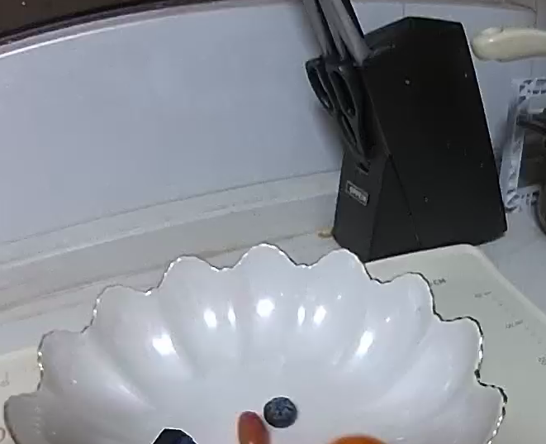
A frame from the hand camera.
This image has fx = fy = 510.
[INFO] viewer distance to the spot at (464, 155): 0.452 m
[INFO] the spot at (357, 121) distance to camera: 0.429 m
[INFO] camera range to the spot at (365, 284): 0.358 m
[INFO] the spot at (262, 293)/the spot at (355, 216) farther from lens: the spot at (355, 216)
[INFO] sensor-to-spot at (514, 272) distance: 0.460 m
